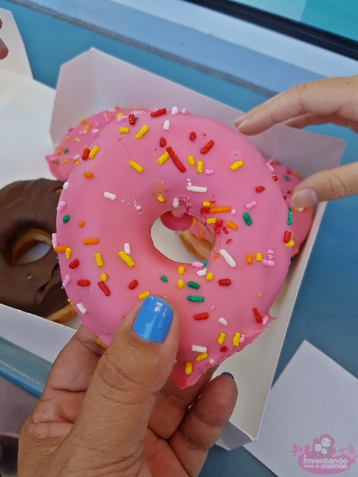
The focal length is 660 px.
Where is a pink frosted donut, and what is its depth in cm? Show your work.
Position in the image: (177, 188)
Endpoints: (108, 126), (245, 345)
Span in the image = √((245 - 108)² + (345 - 126)²) = 258 px
Actual span ≈ 9.3 cm
Depth = focal length × actual span / span in the image = 660 × 9.3 / 258 = 23.8 cm
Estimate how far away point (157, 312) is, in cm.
21.2
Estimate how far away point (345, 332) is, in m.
0.32
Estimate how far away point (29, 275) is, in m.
0.32
